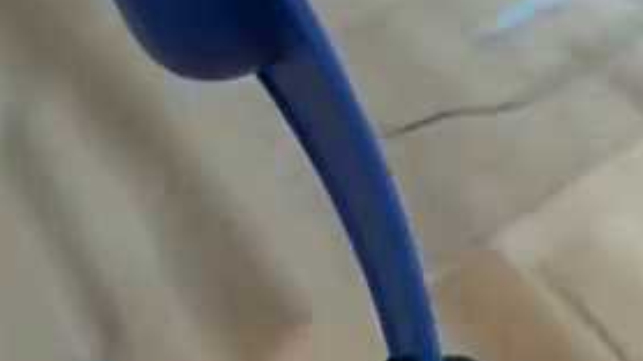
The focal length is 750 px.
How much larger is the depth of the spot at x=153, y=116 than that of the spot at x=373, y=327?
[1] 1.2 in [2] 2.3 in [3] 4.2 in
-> [3] 4.2 in
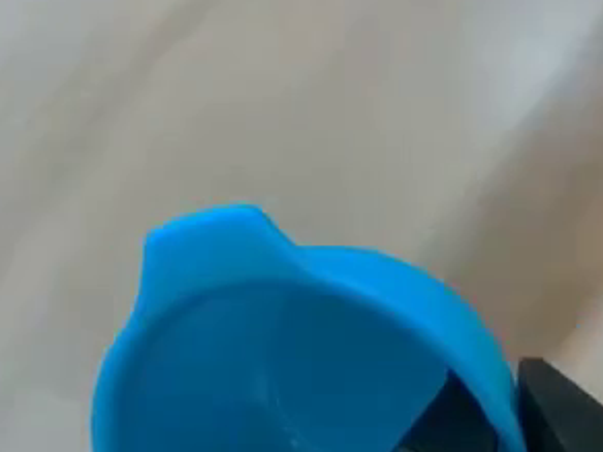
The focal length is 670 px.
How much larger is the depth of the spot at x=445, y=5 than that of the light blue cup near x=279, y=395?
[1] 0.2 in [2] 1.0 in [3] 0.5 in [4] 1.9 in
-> [2] 1.0 in
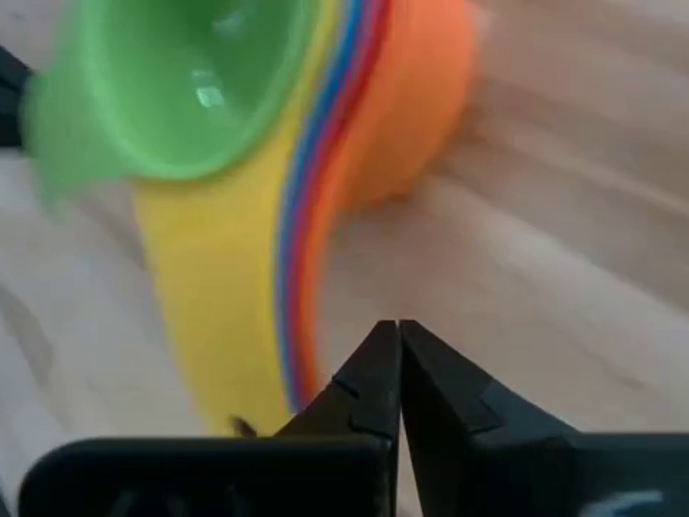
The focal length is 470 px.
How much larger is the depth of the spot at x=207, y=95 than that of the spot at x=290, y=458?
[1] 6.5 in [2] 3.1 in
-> [2] 3.1 in
